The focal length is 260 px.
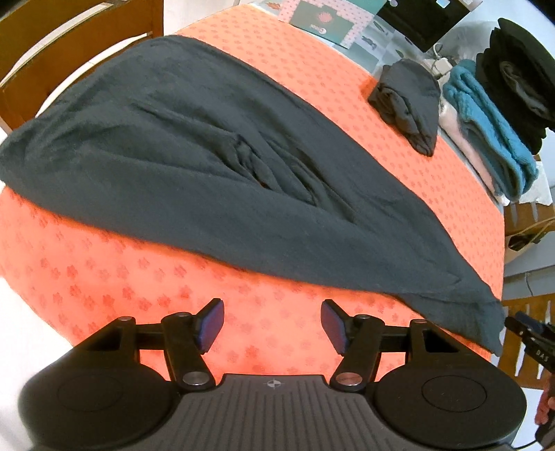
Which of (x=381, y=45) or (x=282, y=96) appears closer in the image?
(x=282, y=96)

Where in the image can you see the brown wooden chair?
(69,45)

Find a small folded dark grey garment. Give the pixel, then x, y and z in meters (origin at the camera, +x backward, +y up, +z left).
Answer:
[407, 101], at (-0.332, 0.222, -0.213)

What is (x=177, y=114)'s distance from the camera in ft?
0.765

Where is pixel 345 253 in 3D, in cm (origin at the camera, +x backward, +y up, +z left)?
(-26.4, -1.4, -7.4)

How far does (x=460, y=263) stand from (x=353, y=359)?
0.398 meters

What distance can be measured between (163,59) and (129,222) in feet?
0.738

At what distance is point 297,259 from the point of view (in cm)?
24.3

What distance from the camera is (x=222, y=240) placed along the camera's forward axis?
227 millimetres

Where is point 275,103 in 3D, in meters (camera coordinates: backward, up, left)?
(-0.294, 0.170, -0.001)

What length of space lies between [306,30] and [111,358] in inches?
22.31

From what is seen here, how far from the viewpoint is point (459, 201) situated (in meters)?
0.404

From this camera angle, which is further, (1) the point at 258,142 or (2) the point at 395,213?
(2) the point at 395,213

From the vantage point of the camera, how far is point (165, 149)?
0.225 meters

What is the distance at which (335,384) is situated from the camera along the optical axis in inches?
2.29

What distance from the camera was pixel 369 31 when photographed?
19.83 inches

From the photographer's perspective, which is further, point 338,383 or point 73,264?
point 73,264

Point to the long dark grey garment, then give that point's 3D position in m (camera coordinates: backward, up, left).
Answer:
(214, 167), at (-0.234, 0.069, 0.056)

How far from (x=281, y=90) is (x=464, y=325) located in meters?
0.457

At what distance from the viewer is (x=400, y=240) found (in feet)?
1.002

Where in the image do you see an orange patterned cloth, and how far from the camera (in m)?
(131, 278), 0.199 m
